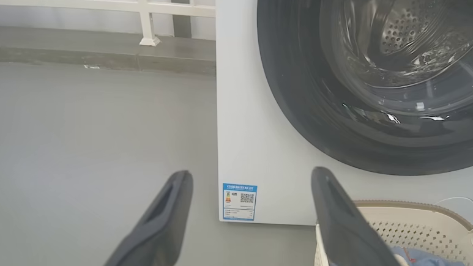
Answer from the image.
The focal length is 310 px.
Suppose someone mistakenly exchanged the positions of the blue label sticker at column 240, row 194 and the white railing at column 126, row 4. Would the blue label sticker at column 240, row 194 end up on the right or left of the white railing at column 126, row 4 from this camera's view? Left
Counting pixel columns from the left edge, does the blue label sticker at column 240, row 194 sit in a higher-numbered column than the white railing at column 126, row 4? Yes
